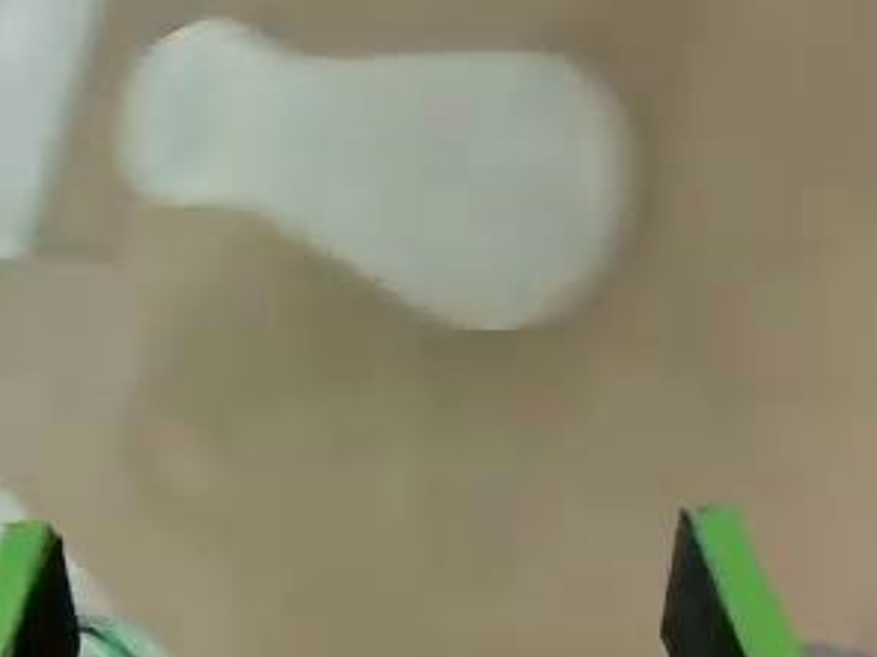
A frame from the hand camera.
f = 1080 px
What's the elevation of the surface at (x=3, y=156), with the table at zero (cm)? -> ~3.6 centimeters
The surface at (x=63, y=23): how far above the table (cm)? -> ~2.3 centimeters
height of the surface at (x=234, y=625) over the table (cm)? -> ~0.0 centimeters
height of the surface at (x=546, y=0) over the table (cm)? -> ~0.0 centimeters
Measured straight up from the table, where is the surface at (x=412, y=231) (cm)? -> ~9.0 centimeters
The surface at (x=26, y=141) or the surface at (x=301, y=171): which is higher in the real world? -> The surface at (x=301, y=171)
